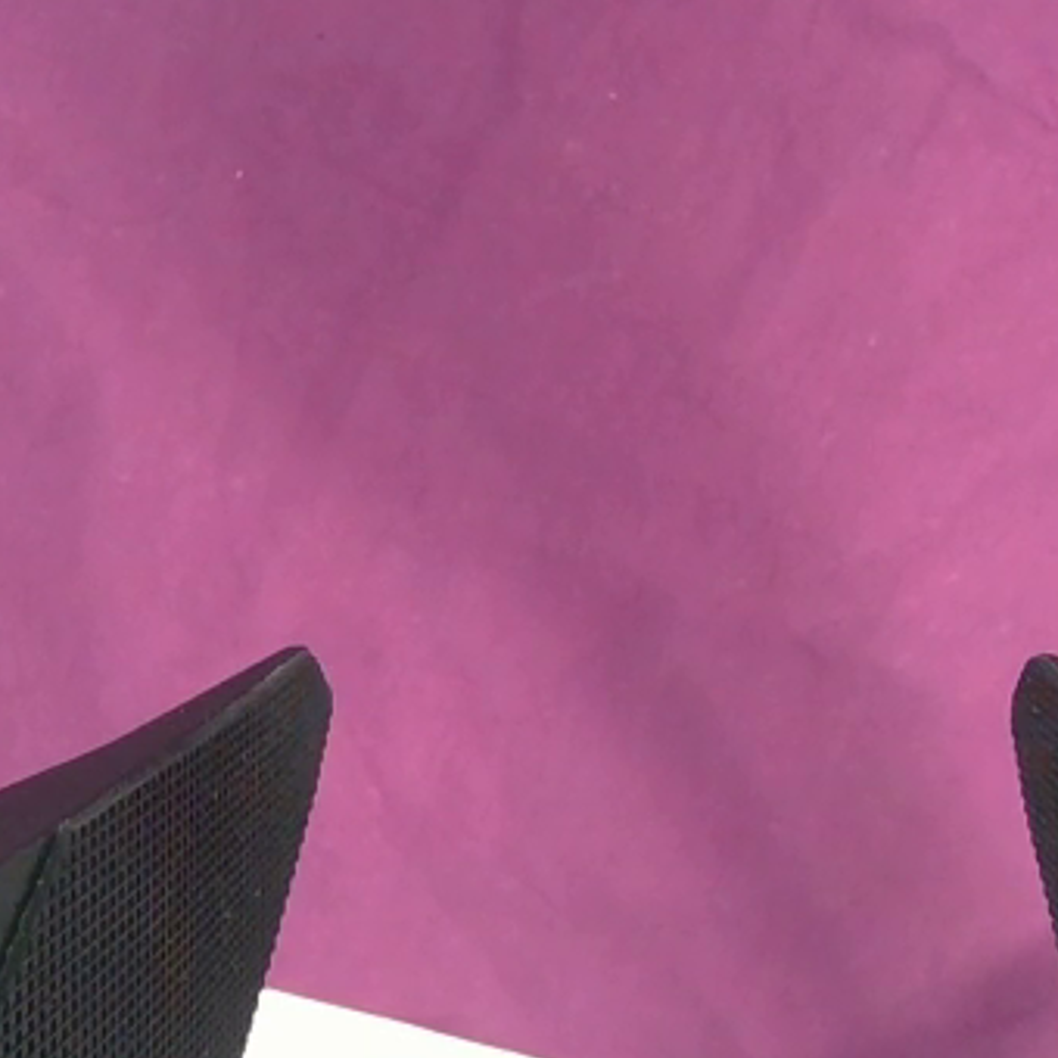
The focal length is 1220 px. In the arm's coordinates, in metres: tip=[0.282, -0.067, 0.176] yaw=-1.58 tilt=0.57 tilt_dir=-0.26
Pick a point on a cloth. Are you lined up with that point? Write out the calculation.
Cloth: pixel (679, 266)
Where the gripper would land: (569, 406)
Error right in the image ≈ 0.028 m
Error up in the image ≈ 0.035 m
Image right, in the arm's axes = (cos(yaw), sin(yaw)) = (cos(-1.58), sin(-1.58)) = (-0.009, -1.000)
Image up, in the arm's axes = (-sin(yaw), cos(yaw)) = (1.000, -0.009)
Move = error right * image right + error up * image up = 0.028 * (-0.009, -1.000) + 0.035 * (1.000, -0.009) = (0.035, -0.028) m
Target = tip + move = (0.282, -0.067) + (0.035, -0.028) = (0.317, -0.095) m
Distance to move = sqrt(0.035^2 + (-0.028)^2) = 0.045 m
Lined up (within 0.02 m)? 0.045 >= 0.02, so no
